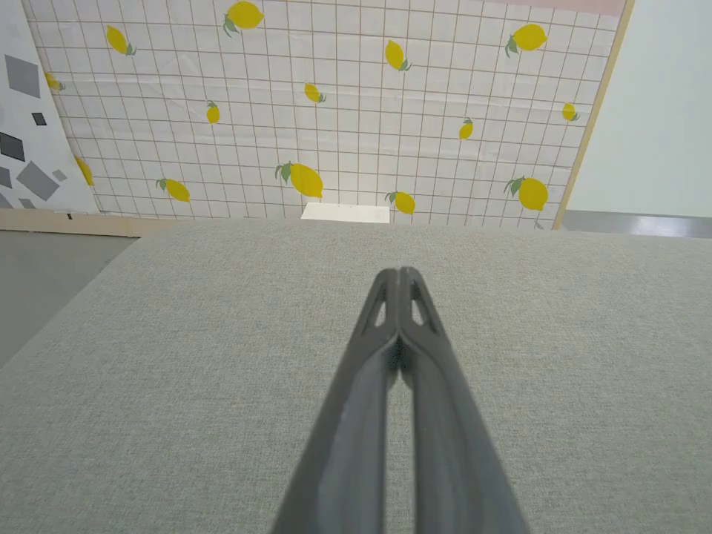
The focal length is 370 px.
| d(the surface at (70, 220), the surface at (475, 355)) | 122.7 cm. |
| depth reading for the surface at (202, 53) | 77.6 cm. |
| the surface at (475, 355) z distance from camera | 26.1 cm. |
